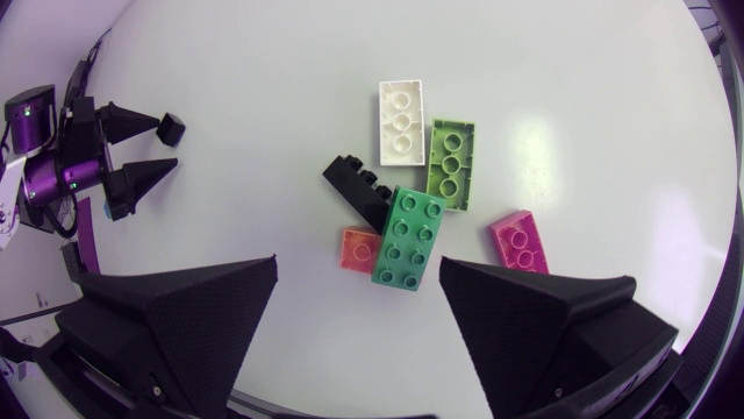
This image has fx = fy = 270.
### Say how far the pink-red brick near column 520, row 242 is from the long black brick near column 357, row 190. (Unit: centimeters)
12.3 cm

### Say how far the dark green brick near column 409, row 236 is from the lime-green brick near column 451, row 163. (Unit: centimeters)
6.3 cm

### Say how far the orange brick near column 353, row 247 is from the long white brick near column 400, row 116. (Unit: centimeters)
10.1 cm

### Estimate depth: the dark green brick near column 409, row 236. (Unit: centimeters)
15.9 cm

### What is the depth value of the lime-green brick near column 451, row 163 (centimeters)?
18.0 cm

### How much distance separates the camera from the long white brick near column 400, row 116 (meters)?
0.183 m

